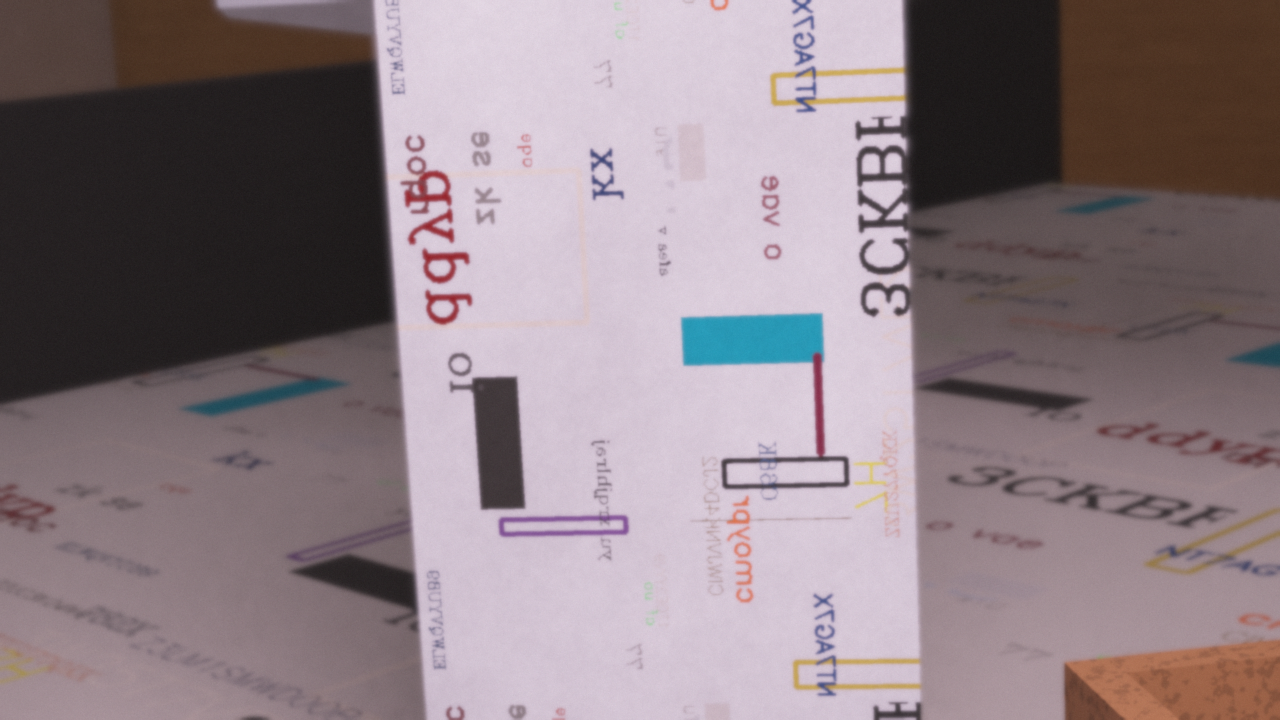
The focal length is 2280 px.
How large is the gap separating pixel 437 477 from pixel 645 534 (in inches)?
1.23

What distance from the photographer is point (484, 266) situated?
1.061 feet

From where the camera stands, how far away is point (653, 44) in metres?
0.314

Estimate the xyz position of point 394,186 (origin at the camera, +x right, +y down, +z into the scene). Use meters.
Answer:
(-0.035, -0.024, 0.323)

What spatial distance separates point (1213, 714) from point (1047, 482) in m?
0.370

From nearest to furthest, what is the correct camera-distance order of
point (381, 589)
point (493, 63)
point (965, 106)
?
1. point (493, 63)
2. point (381, 589)
3. point (965, 106)

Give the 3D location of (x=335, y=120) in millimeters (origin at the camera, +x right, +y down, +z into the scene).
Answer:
(-122, -96, 913)

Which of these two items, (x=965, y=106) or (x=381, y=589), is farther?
(x=965, y=106)

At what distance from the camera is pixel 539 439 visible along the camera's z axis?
32.8 cm

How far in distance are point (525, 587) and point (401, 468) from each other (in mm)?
375

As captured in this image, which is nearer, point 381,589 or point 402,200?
point 402,200

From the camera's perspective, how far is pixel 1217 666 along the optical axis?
28.2cm

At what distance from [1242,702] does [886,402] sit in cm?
6.6

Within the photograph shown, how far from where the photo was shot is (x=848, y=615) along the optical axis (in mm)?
328

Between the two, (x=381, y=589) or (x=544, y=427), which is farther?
(x=381, y=589)

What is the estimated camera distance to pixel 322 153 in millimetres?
910

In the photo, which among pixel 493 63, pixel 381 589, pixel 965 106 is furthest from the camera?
pixel 965 106

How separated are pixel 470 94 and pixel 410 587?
0.283 m

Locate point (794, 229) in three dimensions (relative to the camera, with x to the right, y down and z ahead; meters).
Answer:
(0.021, -0.018, 0.318)

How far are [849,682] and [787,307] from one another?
0.056m

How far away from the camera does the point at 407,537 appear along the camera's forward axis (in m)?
0.628

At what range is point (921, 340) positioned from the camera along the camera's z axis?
33.64 inches

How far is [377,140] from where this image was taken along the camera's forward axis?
929 mm
